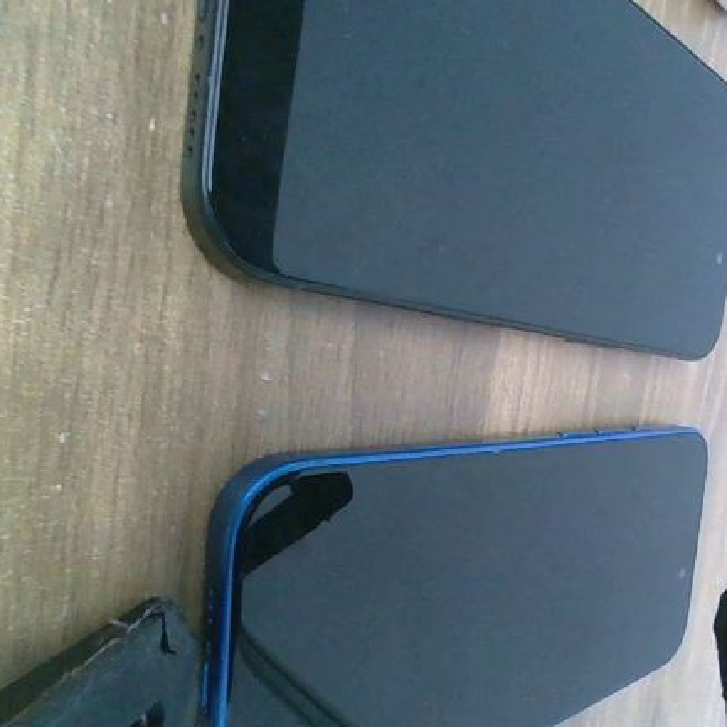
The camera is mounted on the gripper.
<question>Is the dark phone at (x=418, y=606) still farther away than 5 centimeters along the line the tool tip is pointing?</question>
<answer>Nope</answer>
